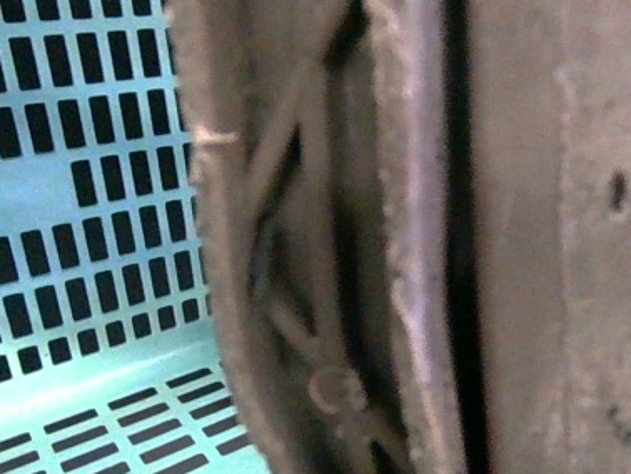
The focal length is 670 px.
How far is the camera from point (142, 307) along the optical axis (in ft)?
1.089

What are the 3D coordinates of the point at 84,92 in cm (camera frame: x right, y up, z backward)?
(-9.9, 6.2, -30.0)

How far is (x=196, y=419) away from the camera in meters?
0.313

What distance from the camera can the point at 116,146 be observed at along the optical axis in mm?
313

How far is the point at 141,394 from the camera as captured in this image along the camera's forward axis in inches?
13.06

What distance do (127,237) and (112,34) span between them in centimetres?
9.0

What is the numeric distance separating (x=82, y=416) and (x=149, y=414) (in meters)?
0.030

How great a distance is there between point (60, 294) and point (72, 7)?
123 mm

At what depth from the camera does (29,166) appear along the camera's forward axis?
296 millimetres

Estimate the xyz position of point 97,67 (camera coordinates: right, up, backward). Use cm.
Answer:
(-9.3, 7.2, -30.0)

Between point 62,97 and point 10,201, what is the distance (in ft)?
0.161

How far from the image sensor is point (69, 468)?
286mm

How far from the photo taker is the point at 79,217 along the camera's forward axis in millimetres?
310

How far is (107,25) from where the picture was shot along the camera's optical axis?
11.69 inches

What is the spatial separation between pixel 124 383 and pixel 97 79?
0.143 m

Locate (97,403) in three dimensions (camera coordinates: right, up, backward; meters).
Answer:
(-0.104, -0.080, -0.324)

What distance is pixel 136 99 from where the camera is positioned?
312mm
